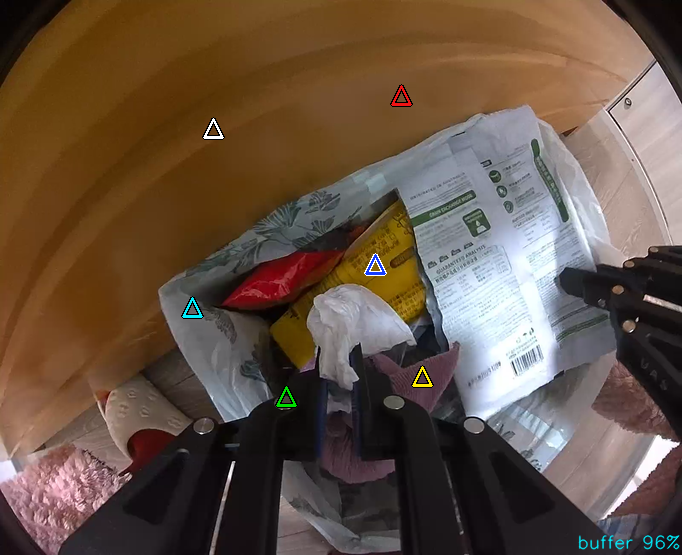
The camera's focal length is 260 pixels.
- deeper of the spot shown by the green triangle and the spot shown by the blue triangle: The spot shown by the blue triangle.
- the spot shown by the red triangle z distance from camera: 82 millimetres.
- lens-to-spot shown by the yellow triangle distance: 97 millimetres.
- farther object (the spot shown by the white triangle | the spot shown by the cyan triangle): The spot shown by the cyan triangle.
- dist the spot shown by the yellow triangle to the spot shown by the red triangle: 113 millimetres.
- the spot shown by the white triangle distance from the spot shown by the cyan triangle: 88 millimetres.
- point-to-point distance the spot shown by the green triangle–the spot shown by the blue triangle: 78 millimetres.
